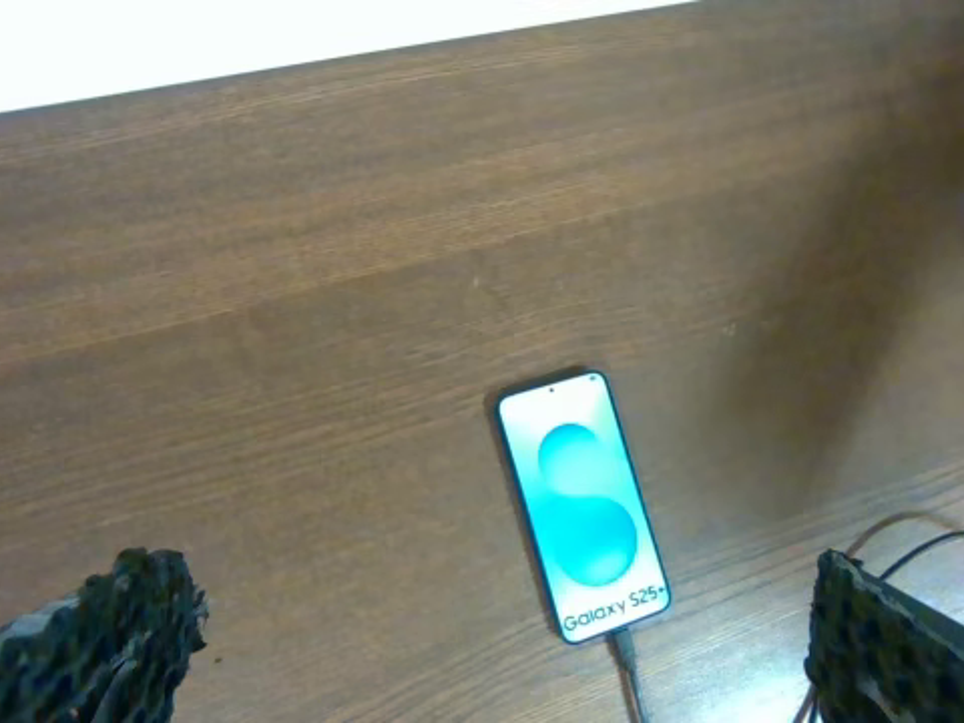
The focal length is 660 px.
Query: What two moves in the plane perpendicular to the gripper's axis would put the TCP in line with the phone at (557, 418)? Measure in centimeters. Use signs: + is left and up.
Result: (-2.7, -14.2)
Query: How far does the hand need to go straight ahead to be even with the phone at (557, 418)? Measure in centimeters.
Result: 28.7
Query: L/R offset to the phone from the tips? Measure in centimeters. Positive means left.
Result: -2.7
